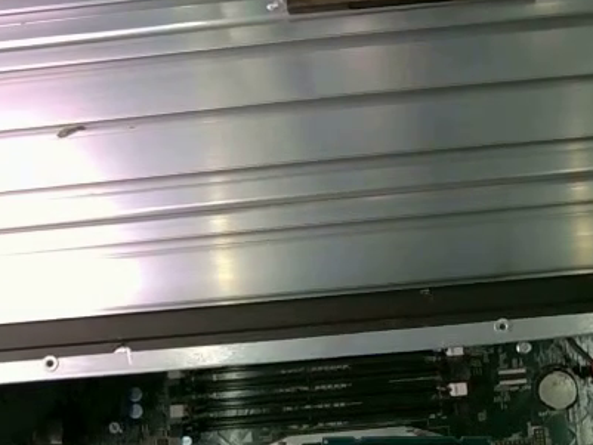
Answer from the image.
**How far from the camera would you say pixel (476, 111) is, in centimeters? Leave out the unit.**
36.2

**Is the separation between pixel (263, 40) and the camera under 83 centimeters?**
yes

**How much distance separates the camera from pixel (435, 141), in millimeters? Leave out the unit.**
363

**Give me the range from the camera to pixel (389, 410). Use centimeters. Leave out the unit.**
30.6

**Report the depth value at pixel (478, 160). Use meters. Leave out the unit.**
0.357

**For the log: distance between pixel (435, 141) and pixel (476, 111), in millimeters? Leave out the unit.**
32

